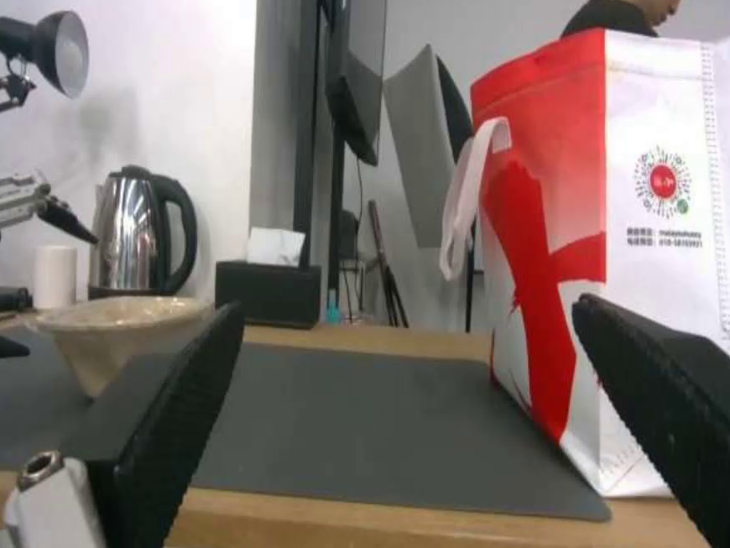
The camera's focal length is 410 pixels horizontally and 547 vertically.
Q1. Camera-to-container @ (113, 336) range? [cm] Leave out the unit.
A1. 38.7

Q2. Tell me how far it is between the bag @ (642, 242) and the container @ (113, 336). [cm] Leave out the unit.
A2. 46.8

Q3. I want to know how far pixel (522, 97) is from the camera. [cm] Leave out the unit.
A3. 37.4

